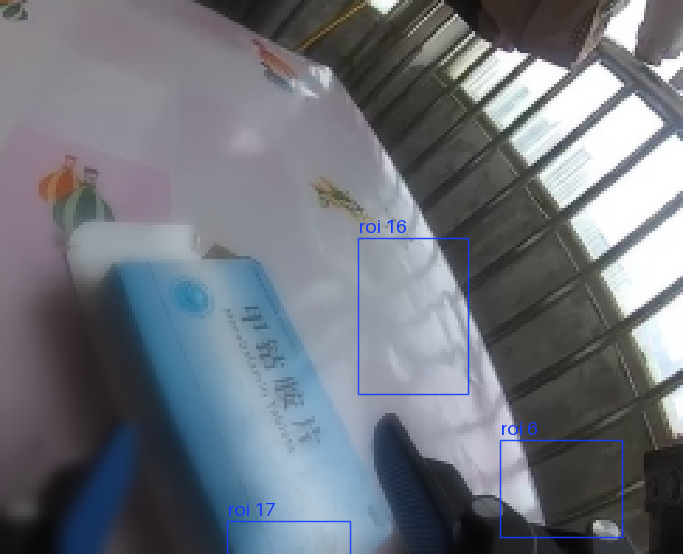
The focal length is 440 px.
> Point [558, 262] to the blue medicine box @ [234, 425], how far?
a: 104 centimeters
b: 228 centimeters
a
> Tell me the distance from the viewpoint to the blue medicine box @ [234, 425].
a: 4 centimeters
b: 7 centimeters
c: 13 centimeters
c
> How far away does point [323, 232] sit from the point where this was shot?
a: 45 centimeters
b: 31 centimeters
b
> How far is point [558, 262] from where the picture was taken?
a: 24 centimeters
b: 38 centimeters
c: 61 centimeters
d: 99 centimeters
d
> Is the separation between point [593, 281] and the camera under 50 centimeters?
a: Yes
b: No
b
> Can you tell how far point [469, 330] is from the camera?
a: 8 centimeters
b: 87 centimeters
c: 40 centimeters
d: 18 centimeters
c
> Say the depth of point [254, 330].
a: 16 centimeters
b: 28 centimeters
a
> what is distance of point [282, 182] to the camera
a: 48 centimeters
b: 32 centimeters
b
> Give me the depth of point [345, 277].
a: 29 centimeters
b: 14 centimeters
a
